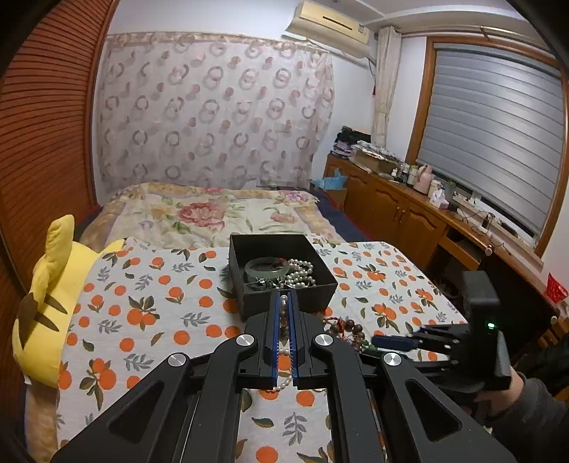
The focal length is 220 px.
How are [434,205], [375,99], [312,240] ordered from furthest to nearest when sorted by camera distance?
[375,99], [434,205], [312,240]

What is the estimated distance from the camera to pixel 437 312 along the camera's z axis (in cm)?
34.0

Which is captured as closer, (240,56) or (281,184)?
(240,56)

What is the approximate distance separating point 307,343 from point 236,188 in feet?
7.221

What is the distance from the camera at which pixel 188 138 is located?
1746 millimetres

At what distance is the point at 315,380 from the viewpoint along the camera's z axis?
6.4 cm

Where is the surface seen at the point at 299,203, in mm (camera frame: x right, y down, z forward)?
(100, -186, 1438)

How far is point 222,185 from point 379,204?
147.3 cm

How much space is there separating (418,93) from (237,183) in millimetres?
2071

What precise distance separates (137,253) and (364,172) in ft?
6.178

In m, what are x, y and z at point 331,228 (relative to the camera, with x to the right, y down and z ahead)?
(0.256, -0.015, 1.183)

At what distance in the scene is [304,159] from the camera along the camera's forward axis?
222.2 centimetres

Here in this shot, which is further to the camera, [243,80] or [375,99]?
[375,99]

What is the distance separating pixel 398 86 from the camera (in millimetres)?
1710

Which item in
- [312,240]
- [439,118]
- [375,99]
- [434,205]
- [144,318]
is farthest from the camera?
[375,99]

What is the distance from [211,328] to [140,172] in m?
2.043

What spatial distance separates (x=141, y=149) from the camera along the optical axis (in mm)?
1601

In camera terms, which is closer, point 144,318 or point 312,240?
point 144,318

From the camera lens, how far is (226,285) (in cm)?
31.9

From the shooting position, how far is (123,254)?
318 millimetres

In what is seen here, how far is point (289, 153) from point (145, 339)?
216.0 centimetres

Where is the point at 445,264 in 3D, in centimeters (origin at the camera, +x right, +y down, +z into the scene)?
(120.7, 23.2, 131.3)

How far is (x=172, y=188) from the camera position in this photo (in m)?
1.249
